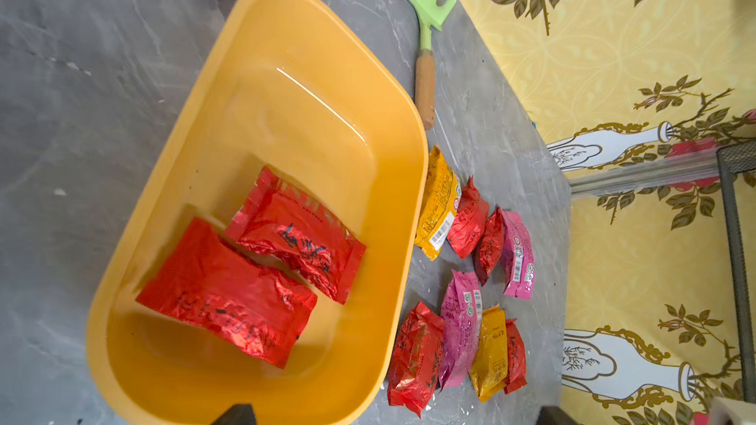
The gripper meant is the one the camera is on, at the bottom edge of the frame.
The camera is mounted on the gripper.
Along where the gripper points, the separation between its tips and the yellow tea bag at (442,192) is 25.0cm.
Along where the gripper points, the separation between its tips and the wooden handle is 33.8cm.
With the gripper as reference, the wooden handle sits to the right.
